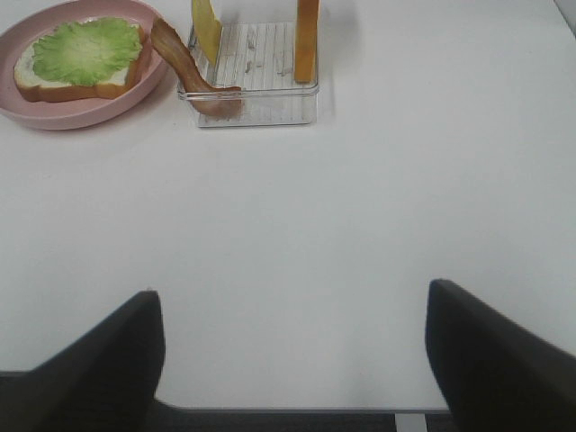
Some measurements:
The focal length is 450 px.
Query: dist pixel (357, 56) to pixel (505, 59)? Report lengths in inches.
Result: That's roughly 6.0 inches.
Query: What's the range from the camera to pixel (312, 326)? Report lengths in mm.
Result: About 327 millimetres.
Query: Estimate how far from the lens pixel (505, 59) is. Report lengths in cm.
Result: Pixel (505, 59) sits about 47.1 centimetres away.
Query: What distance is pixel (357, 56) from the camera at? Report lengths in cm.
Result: It's roughly 49.4 centimetres from the lens.
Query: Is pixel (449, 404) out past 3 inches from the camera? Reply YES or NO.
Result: YES.
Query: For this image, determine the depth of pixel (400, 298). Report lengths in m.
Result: About 0.334 metres.
